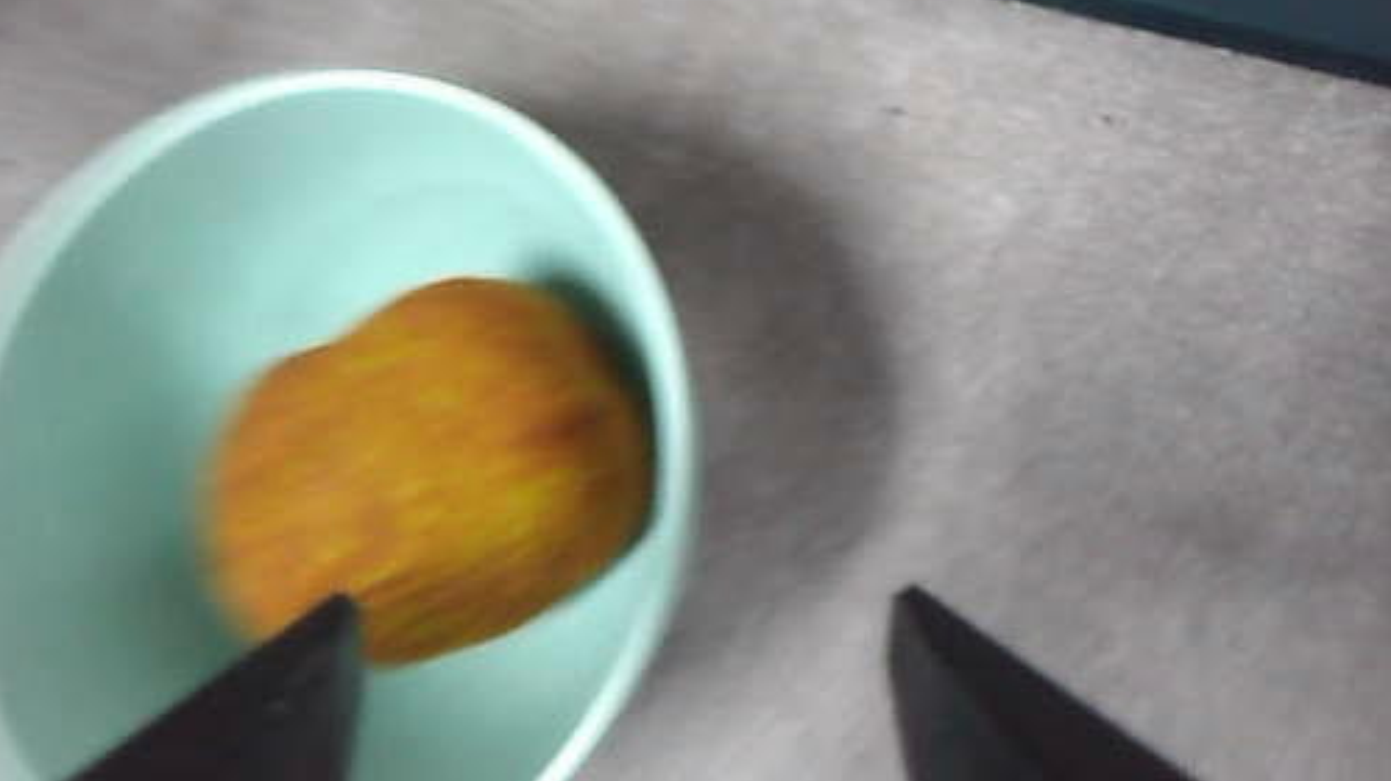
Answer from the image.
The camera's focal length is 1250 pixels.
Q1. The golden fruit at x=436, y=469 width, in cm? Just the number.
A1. 7.0

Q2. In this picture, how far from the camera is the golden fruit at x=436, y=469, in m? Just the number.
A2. 0.180

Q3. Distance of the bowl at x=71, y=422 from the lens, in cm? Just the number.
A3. 20.6

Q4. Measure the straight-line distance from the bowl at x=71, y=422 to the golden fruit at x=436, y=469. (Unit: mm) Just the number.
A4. 68

